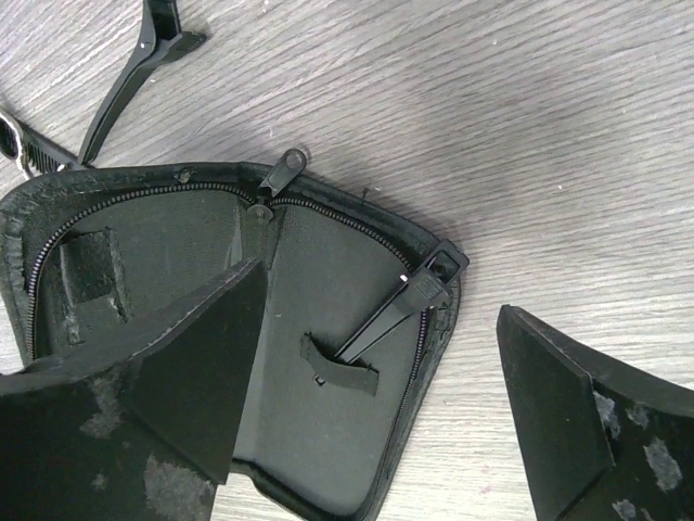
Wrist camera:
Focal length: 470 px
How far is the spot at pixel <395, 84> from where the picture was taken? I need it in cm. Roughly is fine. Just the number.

17

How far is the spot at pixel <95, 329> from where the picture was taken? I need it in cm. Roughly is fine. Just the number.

20

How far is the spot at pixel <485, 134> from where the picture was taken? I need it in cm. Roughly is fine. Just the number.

16

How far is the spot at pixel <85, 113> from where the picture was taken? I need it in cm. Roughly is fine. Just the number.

25

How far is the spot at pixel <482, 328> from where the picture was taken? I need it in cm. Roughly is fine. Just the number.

20

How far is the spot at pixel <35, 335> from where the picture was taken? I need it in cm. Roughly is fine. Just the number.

19

